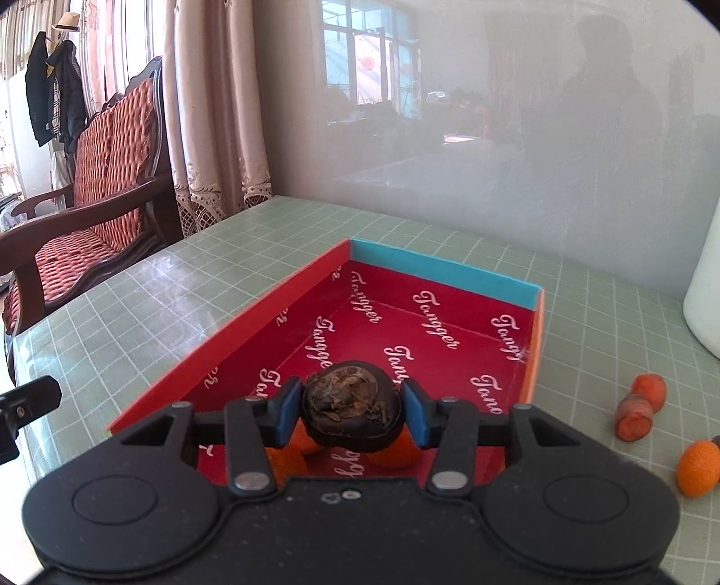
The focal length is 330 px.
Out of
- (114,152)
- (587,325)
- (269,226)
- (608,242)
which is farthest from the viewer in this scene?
(114,152)

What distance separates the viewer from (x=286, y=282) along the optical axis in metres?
0.231

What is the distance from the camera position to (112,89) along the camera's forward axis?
46.28 inches

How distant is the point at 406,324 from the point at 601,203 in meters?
0.314

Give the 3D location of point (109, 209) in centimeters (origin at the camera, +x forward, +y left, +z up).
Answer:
(54.6, 51.0, 20.3)

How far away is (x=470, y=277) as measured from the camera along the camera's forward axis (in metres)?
0.246

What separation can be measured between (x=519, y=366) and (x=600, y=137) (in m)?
0.317

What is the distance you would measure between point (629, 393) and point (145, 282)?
19.69 inches

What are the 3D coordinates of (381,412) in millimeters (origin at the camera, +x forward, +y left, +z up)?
(109, -10, -36)

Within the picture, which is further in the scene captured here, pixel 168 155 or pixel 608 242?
pixel 168 155

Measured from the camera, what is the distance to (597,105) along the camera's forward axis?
0.883 ft

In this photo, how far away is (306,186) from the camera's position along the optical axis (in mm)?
620

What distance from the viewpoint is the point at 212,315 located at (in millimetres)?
300

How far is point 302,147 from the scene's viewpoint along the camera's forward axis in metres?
0.581

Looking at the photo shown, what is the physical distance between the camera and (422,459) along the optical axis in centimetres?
17.6

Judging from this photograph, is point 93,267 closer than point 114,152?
Yes

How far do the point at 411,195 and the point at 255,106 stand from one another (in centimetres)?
34.5

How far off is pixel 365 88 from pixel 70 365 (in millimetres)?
543

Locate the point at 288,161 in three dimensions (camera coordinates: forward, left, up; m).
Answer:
(0.617, 0.128, 0.287)

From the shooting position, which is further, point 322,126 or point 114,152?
point 114,152

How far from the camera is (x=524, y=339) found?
0.782ft

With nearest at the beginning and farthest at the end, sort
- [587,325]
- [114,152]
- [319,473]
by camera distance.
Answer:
[319,473] < [587,325] < [114,152]

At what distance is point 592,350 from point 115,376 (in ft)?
1.364
